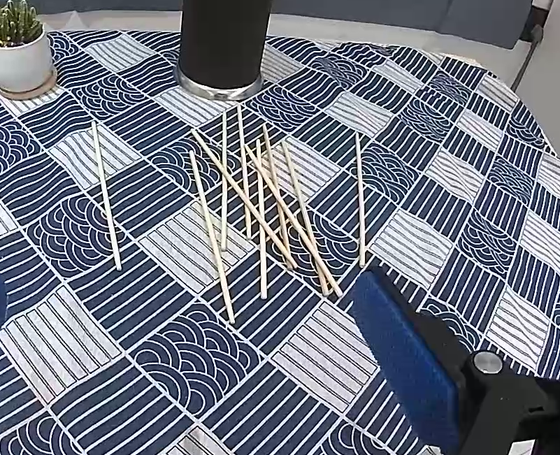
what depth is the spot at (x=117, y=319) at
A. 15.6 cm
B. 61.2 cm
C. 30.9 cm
C

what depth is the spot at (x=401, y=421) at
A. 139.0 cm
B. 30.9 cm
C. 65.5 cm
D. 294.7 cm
B

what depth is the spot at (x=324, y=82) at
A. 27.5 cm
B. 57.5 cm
B

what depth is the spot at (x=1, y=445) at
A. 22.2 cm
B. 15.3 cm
A

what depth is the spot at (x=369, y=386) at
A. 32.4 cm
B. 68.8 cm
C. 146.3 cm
A

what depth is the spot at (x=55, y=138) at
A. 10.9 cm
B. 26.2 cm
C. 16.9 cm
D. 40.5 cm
D

